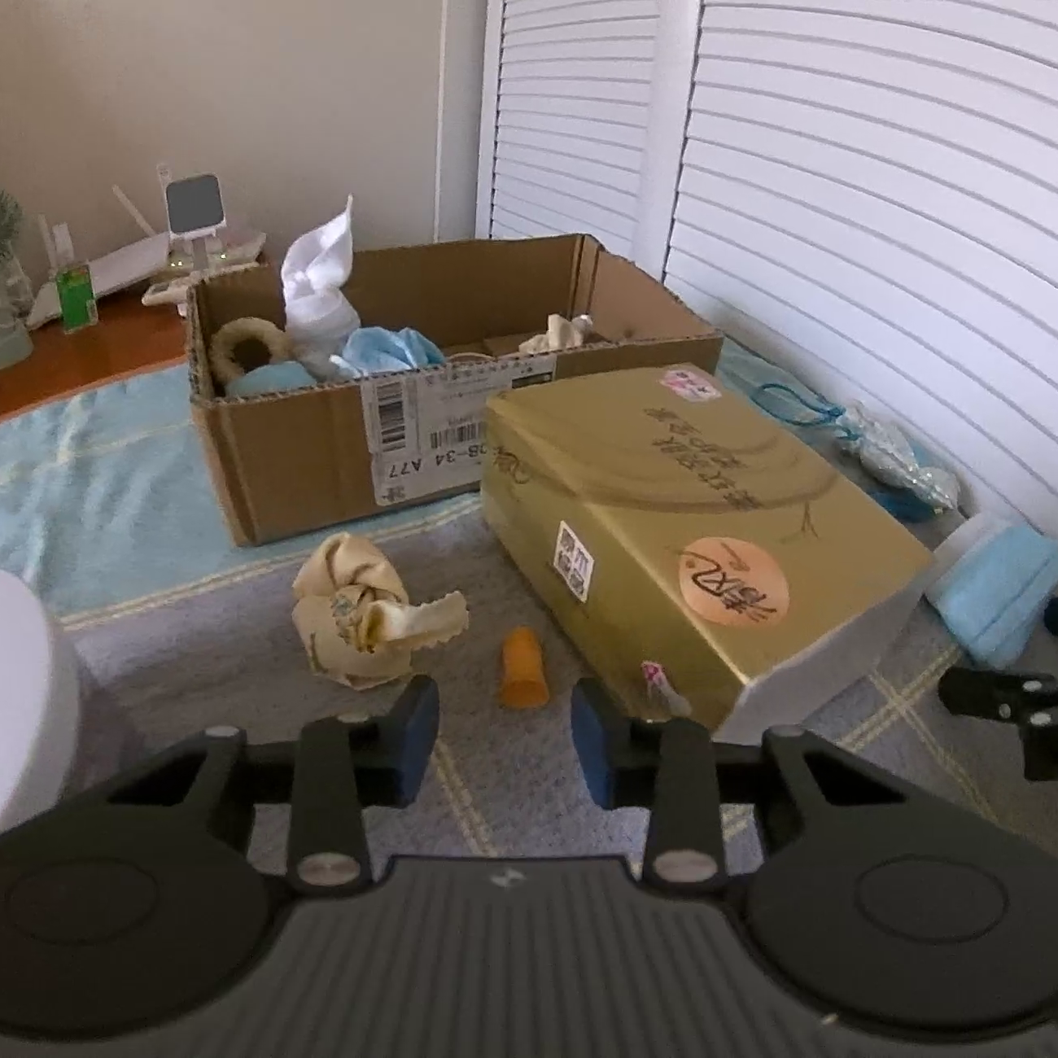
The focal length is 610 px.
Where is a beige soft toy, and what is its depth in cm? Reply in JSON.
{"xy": [361, 630], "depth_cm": 16.5}
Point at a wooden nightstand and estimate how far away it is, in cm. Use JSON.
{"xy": [136, 339], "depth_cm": 50.9}
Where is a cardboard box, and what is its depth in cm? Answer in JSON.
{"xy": [678, 531], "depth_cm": 15.4}
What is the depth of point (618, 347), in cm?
22.9
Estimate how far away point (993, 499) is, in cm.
26.8
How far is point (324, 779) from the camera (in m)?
0.078
